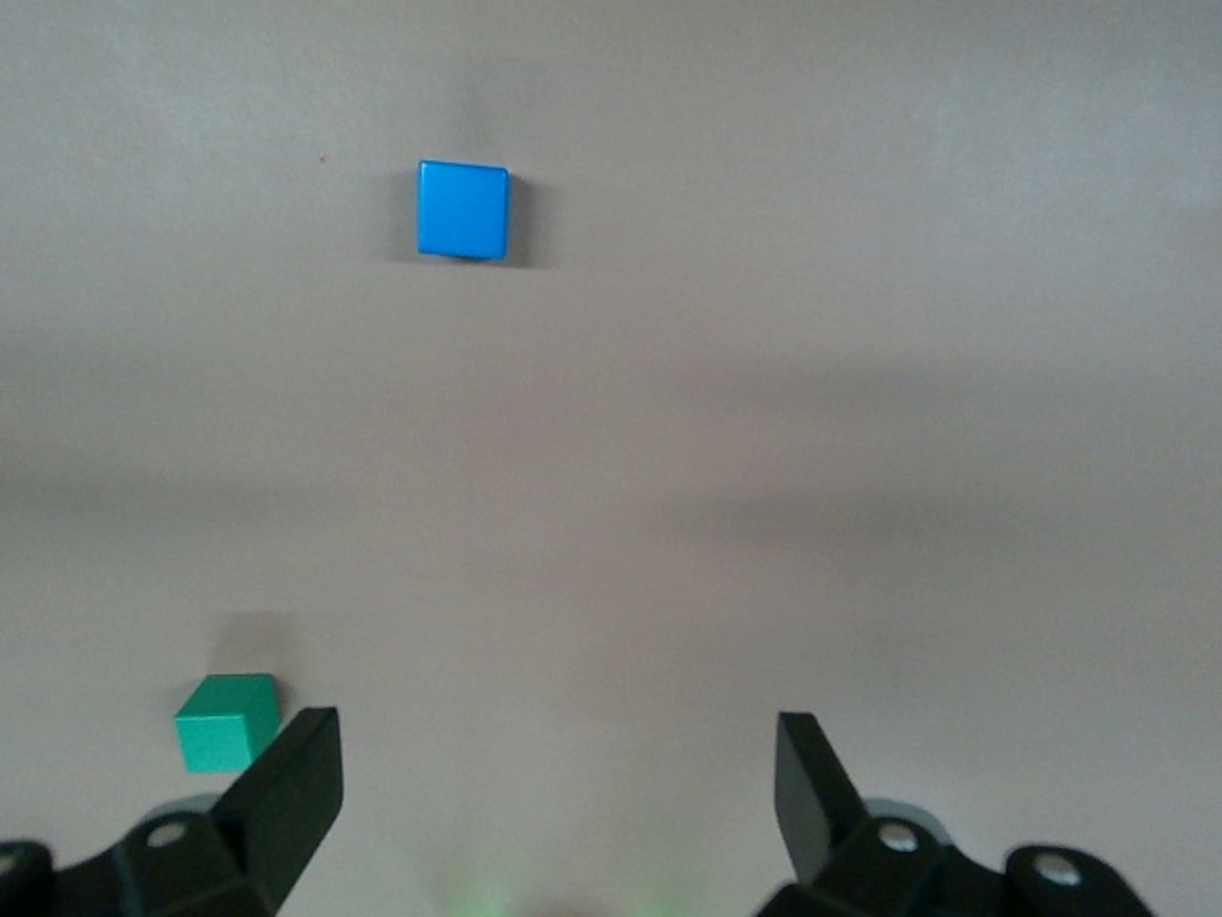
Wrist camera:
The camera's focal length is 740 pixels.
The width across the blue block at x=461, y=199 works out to 50 mm.
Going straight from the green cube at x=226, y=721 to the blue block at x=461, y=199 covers 386 mm.
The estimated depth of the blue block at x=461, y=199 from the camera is 410 mm.
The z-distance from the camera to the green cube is 507 mm.
